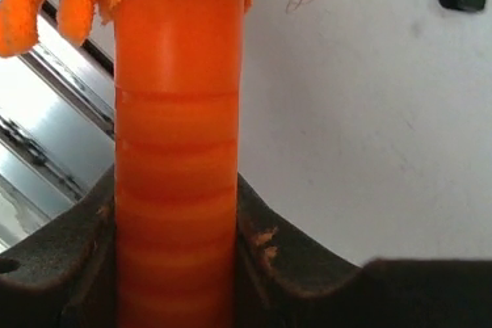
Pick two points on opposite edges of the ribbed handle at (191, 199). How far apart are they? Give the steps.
Real size ~ 2.3 cm
Endpoints: (116, 199), (235, 199)
Apparent size = 235 - 116 = 119 px
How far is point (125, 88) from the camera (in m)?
0.094
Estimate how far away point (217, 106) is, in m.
0.093
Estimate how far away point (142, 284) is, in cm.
9.6
